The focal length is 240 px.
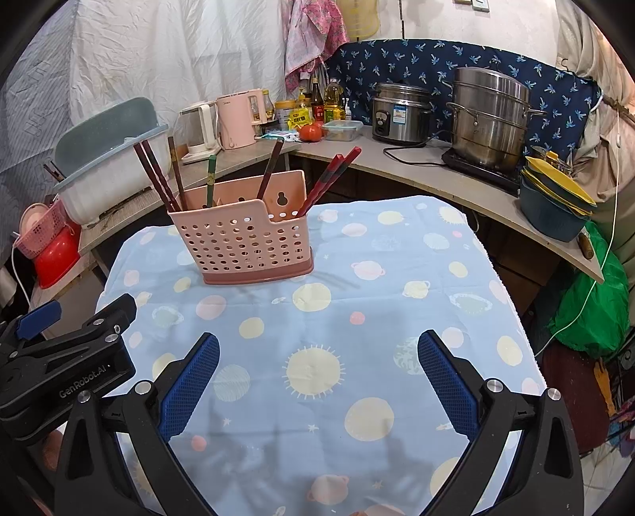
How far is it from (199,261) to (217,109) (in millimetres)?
750

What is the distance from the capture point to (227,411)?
0.744 feet

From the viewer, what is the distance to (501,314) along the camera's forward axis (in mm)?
282

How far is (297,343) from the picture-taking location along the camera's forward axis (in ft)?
0.960

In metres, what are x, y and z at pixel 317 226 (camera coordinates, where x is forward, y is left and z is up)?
(0.468, 0.003, 0.078)

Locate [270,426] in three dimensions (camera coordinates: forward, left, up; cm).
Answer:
(21.6, 5.1, -16.7)

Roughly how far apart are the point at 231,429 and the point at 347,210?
43.9 cm

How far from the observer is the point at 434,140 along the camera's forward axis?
3.261ft

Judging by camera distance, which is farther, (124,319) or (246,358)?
(246,358)

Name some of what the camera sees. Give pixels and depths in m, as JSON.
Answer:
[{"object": "utensil basket", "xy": [248, 247], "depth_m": 0.330}]

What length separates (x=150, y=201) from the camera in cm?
54.4

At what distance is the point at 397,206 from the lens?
0.497 metres

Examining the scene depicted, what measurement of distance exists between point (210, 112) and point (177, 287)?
66.3 centimetres

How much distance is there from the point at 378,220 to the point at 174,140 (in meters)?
0.895

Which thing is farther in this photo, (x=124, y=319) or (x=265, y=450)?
(x=265, y=450)

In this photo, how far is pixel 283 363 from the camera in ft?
0.898

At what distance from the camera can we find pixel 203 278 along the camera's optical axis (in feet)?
1.258

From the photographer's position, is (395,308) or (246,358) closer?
(246,358)
